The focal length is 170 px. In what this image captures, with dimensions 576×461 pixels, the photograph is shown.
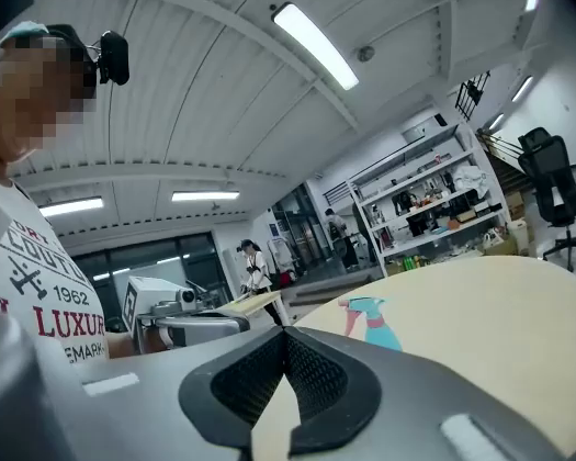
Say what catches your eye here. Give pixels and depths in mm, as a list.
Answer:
- bottle [373, 323]: 246 mm

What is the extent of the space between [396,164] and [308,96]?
1.707 metres

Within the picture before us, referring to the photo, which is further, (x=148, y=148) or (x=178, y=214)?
(x=178, y=214)

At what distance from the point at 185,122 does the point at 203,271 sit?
3.401m

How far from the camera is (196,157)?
2.153 metres

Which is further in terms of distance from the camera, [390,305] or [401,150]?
[401,150]

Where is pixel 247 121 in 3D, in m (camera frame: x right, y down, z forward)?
(-0.517, -1.428, 1.945)

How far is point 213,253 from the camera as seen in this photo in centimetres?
422.5

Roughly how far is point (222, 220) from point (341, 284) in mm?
3424

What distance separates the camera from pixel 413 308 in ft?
1.477

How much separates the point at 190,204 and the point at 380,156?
24.198 feet

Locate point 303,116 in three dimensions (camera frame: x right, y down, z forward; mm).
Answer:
(228, -1671, 2211)

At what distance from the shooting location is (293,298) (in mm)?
3943

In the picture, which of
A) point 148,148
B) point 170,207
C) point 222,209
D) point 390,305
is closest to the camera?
point 390,305

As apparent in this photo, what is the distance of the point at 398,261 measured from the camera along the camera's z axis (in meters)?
2.230

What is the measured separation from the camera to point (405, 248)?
6.833 ft

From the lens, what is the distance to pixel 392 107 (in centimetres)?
231.5

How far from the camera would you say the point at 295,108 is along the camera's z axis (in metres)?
2.004
